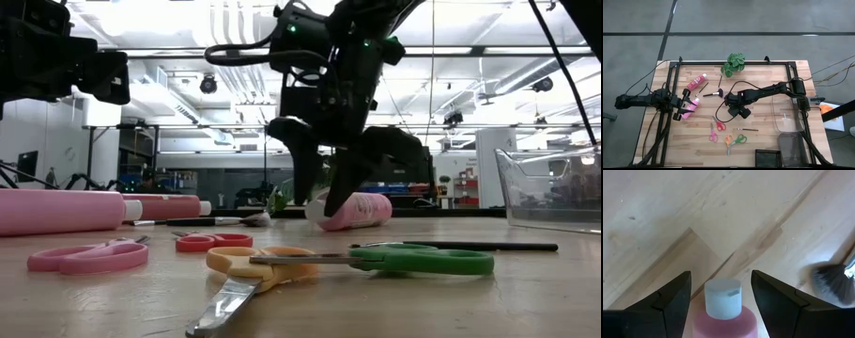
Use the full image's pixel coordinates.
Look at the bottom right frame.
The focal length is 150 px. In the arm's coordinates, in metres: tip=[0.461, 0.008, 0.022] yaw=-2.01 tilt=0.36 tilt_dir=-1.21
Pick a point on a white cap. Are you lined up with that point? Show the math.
White cap: at (723, 297)
Spot straight below the gripper: (721, 276)
Gap right in the picture ~ -0.004 m
Gap up in the picture ~ -0.010 m
Picture right, in the arm's axes = (cos(yaw), sin(yaw)) = (cos(-2.01), sin(-2.01)) = (-0.425, -0.905)
Picture up, in the arm's axes = (-sin(yaw), cos(yaw)) = (0.905, -0.425)
Move = gap right * picture right + gap up * picture up = -0.004 * (-0.425, -0.905) + (-0.010) * (0.905, -0.425) = (-0.007, 0.008) m
New position = tip + move = (0.461, 0.008) + (-0.007, 0.008) = (0.454, 0.016) m
Distance to move = sqrt((-0.007)**2 + 0.008**2) = 0.011 m
Lined up (within 0.02 m)? 0.011 < 0.02, so yes
